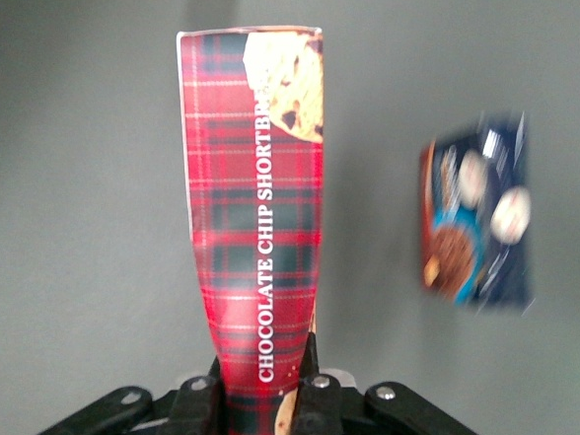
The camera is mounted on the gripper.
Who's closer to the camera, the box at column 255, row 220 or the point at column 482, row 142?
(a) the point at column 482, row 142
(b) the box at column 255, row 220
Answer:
b
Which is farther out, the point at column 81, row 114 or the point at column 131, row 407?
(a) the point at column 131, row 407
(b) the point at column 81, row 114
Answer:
b
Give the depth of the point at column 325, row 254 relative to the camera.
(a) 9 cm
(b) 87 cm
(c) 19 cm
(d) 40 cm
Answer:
d
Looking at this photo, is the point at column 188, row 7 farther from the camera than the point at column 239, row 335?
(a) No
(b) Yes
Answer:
b
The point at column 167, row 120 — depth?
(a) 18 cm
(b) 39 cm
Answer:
b
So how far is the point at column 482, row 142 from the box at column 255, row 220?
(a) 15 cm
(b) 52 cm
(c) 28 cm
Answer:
c
